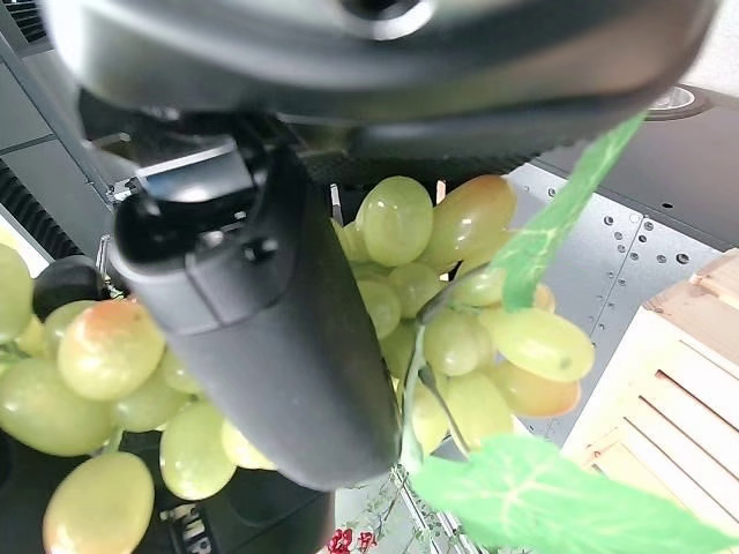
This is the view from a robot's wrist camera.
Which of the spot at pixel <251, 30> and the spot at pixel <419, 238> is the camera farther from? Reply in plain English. The spot at pixel <419, 238>.
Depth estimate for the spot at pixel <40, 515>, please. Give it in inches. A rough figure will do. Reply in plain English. Estimated at 3 inches.
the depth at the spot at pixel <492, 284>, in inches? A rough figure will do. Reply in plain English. 4 inches.
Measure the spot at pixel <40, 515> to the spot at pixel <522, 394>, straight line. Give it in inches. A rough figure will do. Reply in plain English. That's roughly 5 inches.
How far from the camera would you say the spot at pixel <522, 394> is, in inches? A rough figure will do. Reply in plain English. Close to 4 inches.
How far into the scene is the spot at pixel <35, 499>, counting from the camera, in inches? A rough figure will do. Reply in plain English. Roughly 4 inches from the viewpoint.
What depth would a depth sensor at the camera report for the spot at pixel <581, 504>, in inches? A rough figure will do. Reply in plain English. Roughly 4 inches from the viewpoint.
